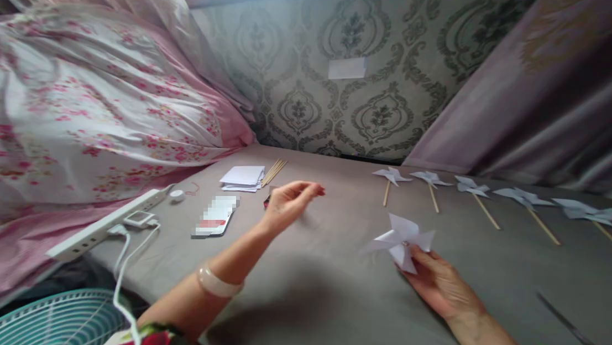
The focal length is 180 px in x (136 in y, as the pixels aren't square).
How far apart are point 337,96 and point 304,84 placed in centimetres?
15.0

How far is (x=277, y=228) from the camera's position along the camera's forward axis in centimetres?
25.9

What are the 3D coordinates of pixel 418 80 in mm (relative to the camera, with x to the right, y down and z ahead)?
(362, -396, 591)

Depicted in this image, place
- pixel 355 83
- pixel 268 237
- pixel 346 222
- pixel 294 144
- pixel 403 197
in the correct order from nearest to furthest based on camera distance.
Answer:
pixel 268 237 < pixel 346 222 < pixel 403 197 < pixel 355 83 < pixel 294 144

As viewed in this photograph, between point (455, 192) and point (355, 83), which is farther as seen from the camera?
point (355, 83)

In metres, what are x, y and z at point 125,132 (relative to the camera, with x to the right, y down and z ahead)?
(-0.501, -0.146, 0.455)

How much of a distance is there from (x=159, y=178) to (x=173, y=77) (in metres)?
0.457

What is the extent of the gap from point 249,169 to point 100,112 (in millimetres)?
432

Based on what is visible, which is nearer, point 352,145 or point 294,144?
point 352,145

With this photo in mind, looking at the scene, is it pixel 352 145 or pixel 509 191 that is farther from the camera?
pixel 352 145

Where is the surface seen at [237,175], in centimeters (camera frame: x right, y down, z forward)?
(-23.1, 1.3, 57.4)

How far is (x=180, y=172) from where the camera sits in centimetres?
58.3

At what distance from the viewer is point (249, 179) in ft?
1.840

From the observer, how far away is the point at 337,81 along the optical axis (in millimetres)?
657

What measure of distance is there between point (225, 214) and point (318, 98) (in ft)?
2.200

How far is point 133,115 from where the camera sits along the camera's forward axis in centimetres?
48.4

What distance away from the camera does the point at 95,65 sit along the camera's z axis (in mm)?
467

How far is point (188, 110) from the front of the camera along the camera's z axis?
1.829ft

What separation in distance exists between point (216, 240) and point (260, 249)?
0.576 feet

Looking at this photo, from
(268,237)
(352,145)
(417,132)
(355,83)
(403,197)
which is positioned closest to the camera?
(268,237)

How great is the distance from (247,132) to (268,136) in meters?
0.179

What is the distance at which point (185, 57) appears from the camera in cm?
58.7

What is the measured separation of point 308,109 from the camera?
2.549 ft
